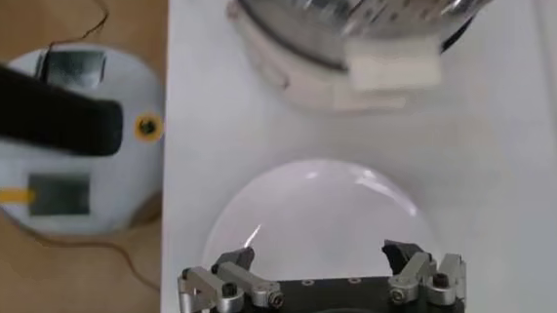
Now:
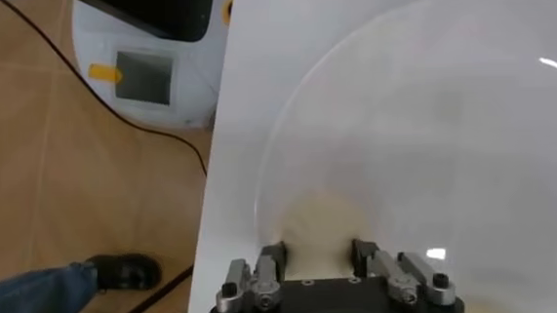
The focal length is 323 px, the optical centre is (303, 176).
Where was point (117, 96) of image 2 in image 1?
[32, 214]
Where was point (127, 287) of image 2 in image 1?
out of view
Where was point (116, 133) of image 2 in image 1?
[24, 246]
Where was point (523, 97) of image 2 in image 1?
[334, 208]
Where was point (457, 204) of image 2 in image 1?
[314, 272]
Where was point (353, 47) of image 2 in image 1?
[240, 199]
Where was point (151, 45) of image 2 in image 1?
[66, 164]
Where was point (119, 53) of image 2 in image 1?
[31, 175]
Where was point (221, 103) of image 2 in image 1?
[164, 240]
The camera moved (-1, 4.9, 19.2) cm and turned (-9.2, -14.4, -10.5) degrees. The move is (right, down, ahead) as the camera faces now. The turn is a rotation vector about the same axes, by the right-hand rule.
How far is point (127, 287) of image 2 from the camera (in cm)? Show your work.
Match in image 1: out of view, so can't triangulate
Estimated depth ~ 109.1 cm
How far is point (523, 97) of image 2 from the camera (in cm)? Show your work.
Match in image 1: (334, 208)
Lens distortion: small
Without the rotation = (334, 208) rotated by (9.2, 14.4, 10.5) degrees = (417, 169)
Shift in x = 417 - 523 = -106 px
Pixels from centre = 417 - 303 = 114 px
Depth = (focal length * move right - pixels from centre * move ahead) / shift = (323 * (-1) - 114 * 19.2) / (-106) = (-323 - 2188.8) / (-106) = -2511.8 / (-106) = 23.7 cm
